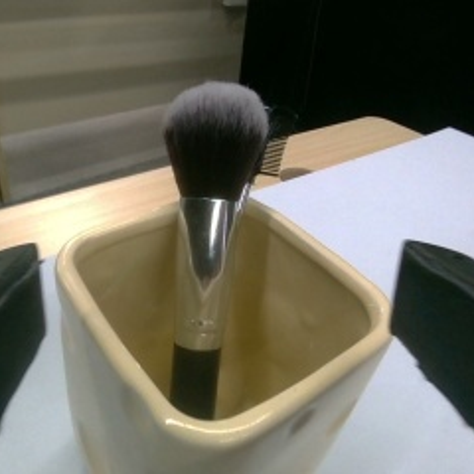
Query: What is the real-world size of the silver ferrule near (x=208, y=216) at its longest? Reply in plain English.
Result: It measures roughly 2 in.
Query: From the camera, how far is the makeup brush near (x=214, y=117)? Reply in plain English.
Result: I'd say 5 in.
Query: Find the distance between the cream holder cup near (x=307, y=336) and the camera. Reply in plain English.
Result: I'd say 6 in.
